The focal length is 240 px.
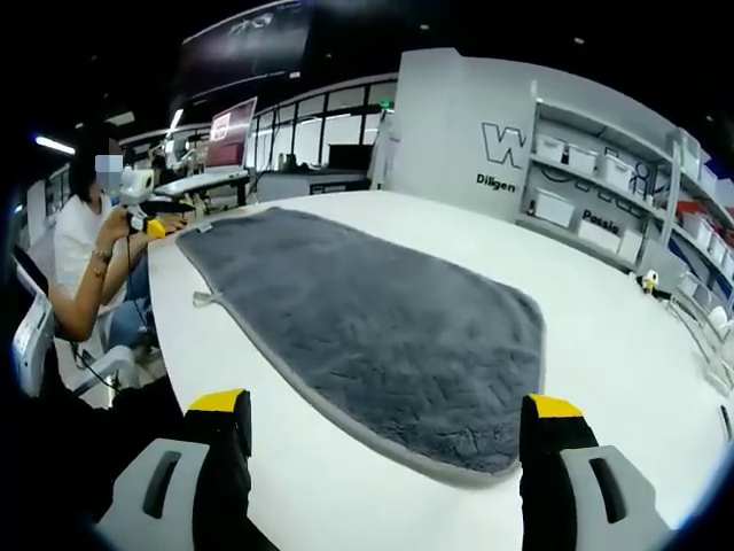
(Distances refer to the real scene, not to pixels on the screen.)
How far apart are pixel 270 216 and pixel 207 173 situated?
39.5 cm

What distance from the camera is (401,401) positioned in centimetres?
16.9

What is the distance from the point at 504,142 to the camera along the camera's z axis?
81.85 inches

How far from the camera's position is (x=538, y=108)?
1.642 metres

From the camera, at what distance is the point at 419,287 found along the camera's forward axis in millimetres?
326

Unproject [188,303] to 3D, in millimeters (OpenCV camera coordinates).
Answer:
(-246, 24, 242)

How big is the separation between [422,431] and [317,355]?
110 millimetres

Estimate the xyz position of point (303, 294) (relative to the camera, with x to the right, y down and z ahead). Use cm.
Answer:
(-8.9, 1.1, 27.9)

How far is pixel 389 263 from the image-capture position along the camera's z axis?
15.22 inches

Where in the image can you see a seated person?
(82, 263)

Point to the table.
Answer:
(598, 320)

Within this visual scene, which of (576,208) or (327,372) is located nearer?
(327,372)

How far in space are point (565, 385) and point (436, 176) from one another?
9.358 ft

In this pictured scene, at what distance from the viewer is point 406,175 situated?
108.13 inches

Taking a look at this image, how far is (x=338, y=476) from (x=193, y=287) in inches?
12.39

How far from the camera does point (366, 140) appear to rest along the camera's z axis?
3.517 m

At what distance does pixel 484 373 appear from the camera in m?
0.196

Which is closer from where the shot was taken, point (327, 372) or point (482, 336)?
point (327, 372)

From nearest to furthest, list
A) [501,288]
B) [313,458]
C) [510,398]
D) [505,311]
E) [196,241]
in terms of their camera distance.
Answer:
[313,458] < [510,398] < [505,311] < [501,288] < [196,241]
